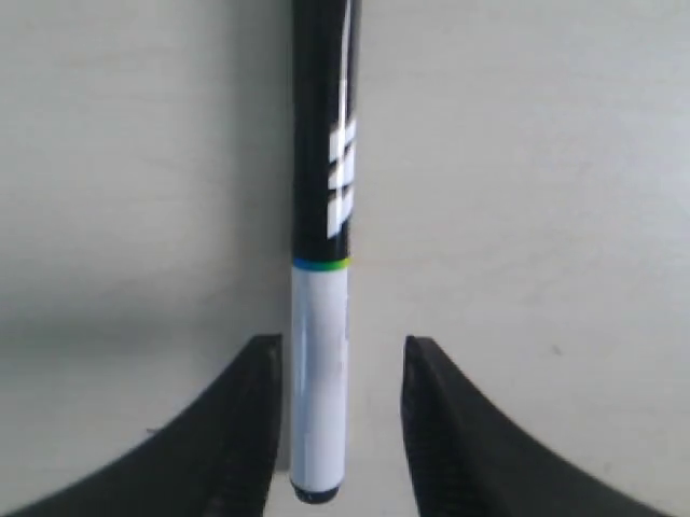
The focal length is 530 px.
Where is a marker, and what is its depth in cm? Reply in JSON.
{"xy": [325, 24], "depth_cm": 11.8}
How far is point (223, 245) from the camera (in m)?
0.136
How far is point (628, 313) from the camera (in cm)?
16.1
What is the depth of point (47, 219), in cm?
12.7
